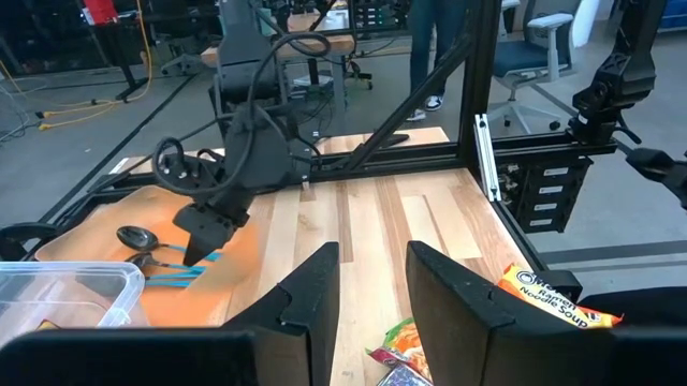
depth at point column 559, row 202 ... 72.0 cm
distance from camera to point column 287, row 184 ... 67.4 cm
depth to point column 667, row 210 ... 182.4 cm
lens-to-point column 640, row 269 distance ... 152.6 cm
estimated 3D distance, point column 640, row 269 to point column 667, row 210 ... 55.6 cm
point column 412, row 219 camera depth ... 56.8 cm
